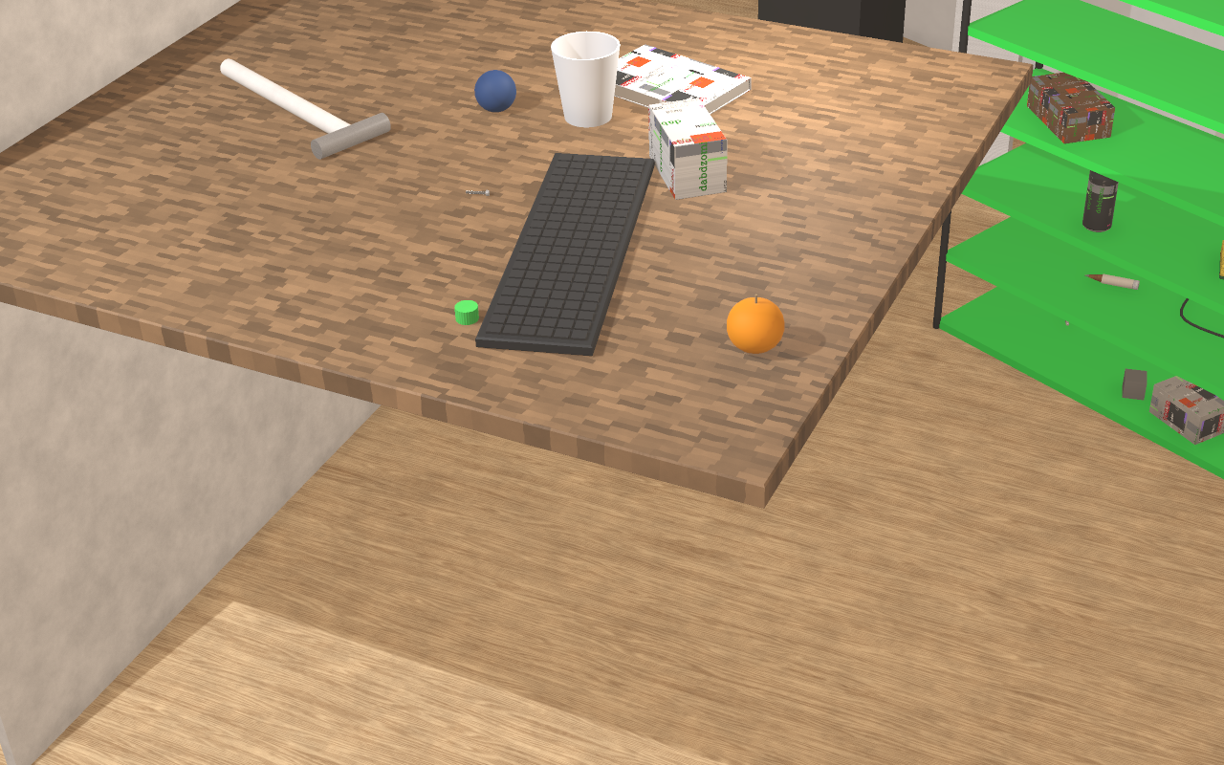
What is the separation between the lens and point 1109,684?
9.085ft

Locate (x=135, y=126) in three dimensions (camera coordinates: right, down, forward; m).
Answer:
(-0.648, -0.348, 2.383)

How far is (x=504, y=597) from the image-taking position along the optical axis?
2974 mm

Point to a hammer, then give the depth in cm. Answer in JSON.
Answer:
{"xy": [310, 113], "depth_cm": 235.4}

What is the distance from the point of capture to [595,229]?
209.0 centimetres

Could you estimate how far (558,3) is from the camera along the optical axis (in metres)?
2.69

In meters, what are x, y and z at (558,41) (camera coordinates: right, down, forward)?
(-0.071, -0.453, 2.331)

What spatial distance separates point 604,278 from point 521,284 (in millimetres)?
95

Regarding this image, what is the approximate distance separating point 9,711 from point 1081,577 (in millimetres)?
1742

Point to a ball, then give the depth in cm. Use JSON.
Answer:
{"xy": [495, 91], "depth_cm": 235.0}

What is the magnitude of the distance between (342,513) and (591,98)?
114.6 cm

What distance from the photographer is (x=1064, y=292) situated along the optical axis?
11.077 feet

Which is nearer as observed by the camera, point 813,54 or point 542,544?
point 813,54

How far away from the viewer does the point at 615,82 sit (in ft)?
7.65

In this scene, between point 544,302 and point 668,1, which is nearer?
point 544,302

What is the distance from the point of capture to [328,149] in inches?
89.81

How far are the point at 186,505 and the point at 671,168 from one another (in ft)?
3.86

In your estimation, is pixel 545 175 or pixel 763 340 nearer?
pixel 763 340

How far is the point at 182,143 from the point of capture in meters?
2.34
